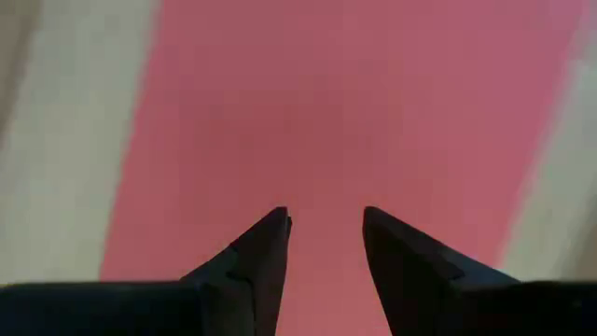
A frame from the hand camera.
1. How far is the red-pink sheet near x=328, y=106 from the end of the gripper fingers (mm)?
75
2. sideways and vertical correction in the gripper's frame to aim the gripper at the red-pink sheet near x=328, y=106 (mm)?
5 to the right, then 32 up
